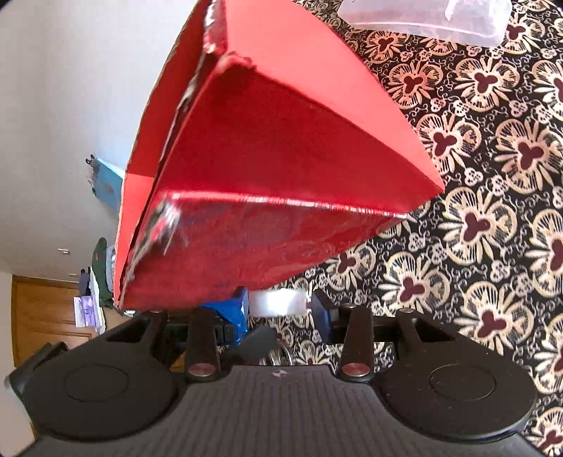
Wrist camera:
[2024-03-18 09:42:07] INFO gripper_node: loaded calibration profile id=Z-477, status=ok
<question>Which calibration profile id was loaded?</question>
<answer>The loaded calibration profile id was Z-477.</answer>
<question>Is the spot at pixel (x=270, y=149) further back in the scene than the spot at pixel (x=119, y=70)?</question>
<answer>no</answer>
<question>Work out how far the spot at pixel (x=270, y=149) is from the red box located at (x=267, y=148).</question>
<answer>Straight line: 0.1 cm.</answer>
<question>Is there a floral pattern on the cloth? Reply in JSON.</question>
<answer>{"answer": "yes"}</answer>
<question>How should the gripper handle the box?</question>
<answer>Grip it gently by an edge or flap, since its thin walls could crush or tear.</answer>
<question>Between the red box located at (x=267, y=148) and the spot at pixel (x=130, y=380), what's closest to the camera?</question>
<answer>It looks like the spot at pixel (x=130, y=380) is nearer.</answer>
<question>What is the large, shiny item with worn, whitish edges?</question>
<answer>It is a red box that looks like it is made of cardboard.</answer>
